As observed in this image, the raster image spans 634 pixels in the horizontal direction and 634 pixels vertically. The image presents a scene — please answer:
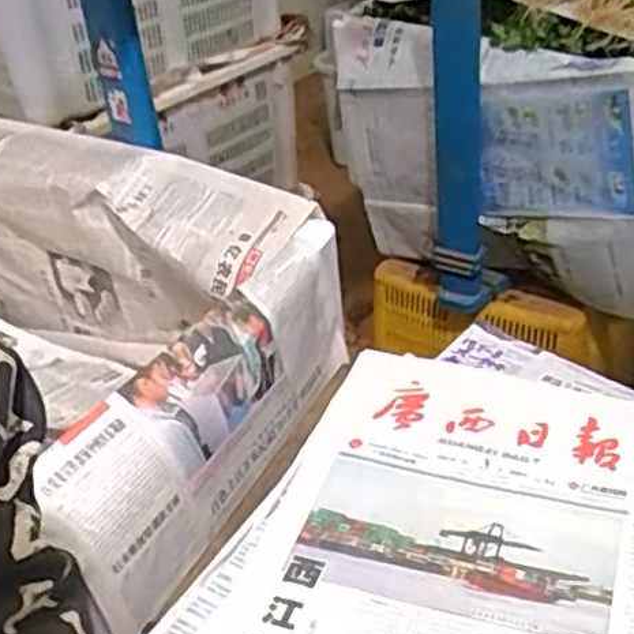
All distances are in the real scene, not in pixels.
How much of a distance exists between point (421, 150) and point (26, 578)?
3.477 feet

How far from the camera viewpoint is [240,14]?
5.446 ft

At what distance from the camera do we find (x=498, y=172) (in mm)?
1205

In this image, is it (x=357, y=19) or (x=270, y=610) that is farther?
(x=357, y=19)

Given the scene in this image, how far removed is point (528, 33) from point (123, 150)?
55.1 cm

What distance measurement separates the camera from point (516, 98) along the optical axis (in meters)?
1.11

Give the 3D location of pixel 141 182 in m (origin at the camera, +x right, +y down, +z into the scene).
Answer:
(-0.191, -0.147, 0.950)

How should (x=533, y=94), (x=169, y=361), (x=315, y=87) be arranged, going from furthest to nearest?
1. (x=315, y=87)
2. (x=533, y=94)
3. (x=169, y=361)

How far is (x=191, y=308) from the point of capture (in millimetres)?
979

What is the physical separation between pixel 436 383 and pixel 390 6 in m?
0.96

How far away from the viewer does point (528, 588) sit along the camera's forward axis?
1.426 feet

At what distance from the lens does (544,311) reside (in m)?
1.33

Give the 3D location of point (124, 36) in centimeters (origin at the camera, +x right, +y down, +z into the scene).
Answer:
(-20.2, -29.7, 93.0)

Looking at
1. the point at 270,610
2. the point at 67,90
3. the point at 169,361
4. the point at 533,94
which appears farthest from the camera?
the point at 67,90

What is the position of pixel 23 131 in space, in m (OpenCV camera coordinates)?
(-0.339, -0.214, 1.022)

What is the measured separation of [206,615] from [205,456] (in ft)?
0.76

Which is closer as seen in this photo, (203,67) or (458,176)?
(458,176)

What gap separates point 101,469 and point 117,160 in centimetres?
47.1

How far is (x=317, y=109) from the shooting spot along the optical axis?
284.4cm

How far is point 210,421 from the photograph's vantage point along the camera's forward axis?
2.211 ft

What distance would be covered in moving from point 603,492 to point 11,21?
3.998 ft

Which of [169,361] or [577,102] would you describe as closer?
[169,361]

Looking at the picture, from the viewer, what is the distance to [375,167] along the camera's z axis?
4.672 feet
